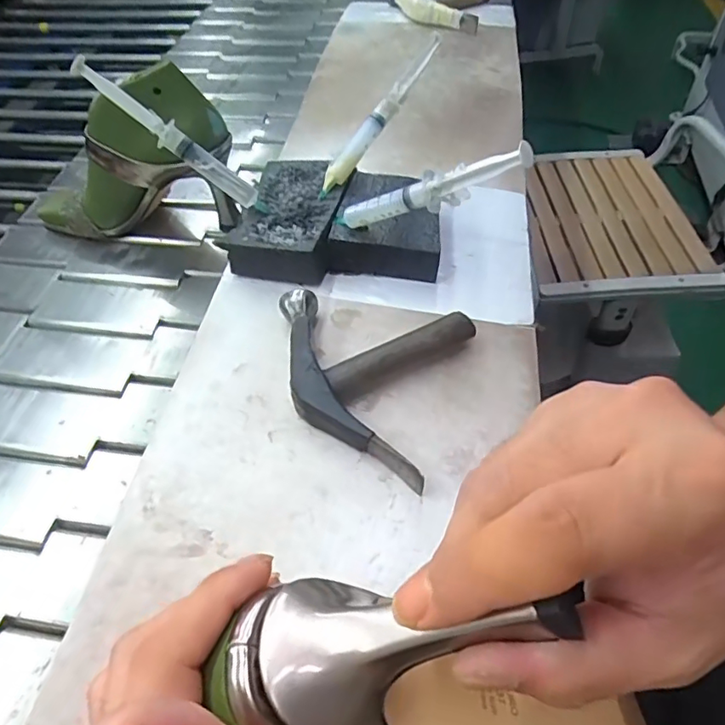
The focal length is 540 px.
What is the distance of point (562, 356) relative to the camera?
977 millimetres

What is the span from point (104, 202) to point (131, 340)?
16.6 cm

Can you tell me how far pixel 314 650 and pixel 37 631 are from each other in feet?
0.879

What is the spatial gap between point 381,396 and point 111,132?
1.178ft

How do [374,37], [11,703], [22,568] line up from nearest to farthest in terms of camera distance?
[11,703], [22,568], [374,37]

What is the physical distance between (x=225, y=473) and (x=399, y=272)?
0.204 metres

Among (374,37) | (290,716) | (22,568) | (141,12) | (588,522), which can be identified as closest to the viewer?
(588,522)

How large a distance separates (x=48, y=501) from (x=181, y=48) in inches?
32.40

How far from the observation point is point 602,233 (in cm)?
88.7

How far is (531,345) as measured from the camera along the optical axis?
1.285ft

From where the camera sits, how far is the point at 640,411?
0.508 feet

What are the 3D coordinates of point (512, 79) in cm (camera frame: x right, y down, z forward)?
(18.4, -34.6, 66.6)

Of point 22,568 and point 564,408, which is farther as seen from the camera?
point 22,568

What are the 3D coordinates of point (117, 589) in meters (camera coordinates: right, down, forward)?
(-0.132, 0.122, 0.293)

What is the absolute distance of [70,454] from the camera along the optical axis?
0.412m

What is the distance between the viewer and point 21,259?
22.11 inches

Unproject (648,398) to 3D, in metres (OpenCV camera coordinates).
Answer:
(0.082, 0.010, 0.156)

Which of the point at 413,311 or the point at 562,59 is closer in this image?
the point at 413,311

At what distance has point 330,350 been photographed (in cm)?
39.7

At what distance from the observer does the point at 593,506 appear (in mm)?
129

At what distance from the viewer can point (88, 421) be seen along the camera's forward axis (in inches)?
16.90

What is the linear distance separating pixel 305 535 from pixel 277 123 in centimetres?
58.9

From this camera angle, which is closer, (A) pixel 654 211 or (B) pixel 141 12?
(A) pixel 654 211
